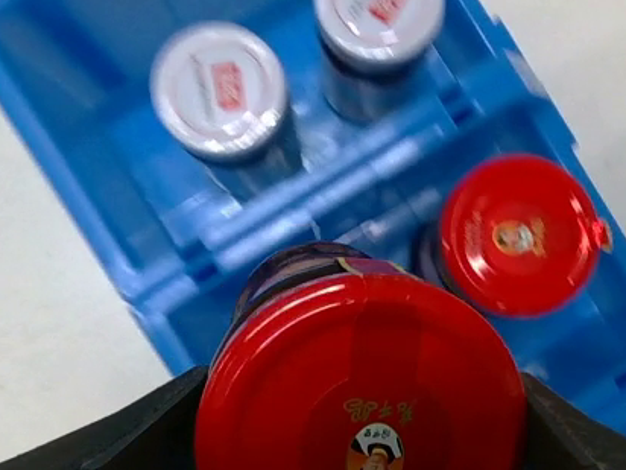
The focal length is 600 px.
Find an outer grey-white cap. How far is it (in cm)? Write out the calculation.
Position in the image: (219, 92)
Edge pixels: (169, 39), (269, 139)
Size in the image = √((269 - 169)² + (139 - 39)²) = 141 px
Actual size ≈ 6.4 cm
Depth = focal length · actual size / size in the image = 600 · 6.4 / 141 = 27.2 cm
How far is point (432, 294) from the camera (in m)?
0.116
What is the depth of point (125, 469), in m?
0.096
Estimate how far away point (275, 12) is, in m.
0.369
